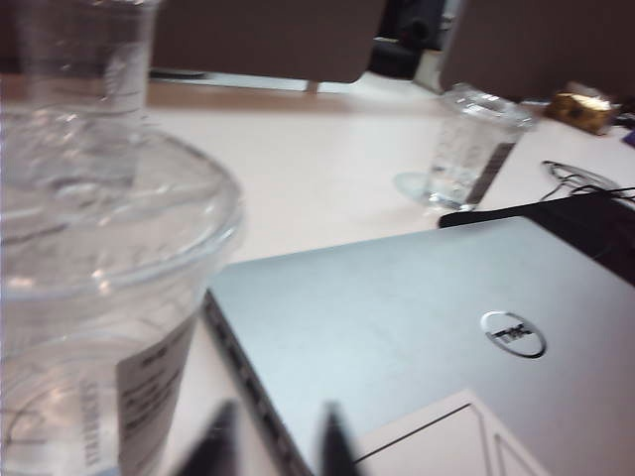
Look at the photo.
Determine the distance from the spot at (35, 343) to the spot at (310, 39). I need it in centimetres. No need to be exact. About 69 cm apart.
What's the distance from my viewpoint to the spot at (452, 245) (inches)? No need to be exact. Its depth is about 14 in.
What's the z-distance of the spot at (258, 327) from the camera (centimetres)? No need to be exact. Roughly 24 cm from the viewpoint.
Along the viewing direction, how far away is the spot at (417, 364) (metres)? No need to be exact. The camera is 0.24 m from the spot at (417, 364).
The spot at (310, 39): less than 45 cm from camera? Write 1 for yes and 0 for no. 0
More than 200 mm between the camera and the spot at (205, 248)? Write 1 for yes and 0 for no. 0
